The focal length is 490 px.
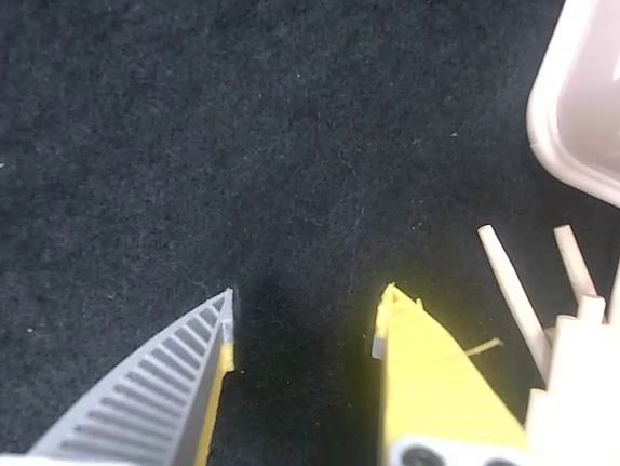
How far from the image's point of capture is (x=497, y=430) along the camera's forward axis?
82 millimetres

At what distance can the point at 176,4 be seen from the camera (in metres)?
0.125

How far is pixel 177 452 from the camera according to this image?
81 millimetres

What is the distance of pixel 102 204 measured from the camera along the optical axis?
0.126 m

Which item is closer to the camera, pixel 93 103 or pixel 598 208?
pixel 93 103

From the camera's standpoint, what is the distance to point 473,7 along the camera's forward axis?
137mm

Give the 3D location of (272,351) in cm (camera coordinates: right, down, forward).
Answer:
(-1.0, 3.3, 13.6)

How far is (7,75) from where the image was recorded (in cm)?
12.1

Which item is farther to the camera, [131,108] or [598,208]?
[598,208]

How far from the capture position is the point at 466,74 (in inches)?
5.43

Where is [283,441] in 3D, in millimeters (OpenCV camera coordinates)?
(-7, 59, 138)

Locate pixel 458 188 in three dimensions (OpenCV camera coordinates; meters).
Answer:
(0.042, -0.012, 0.140)

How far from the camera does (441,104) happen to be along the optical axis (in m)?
0.137

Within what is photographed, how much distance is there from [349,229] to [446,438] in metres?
0.067

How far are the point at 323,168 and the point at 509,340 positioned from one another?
0.074 metres

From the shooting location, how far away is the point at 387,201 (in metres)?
0.137

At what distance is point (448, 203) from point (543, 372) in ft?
0.175

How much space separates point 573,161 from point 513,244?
0.027m

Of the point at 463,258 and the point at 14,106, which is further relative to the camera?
the point at 463,258

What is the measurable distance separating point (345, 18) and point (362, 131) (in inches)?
1.17

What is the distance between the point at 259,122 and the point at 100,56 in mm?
43
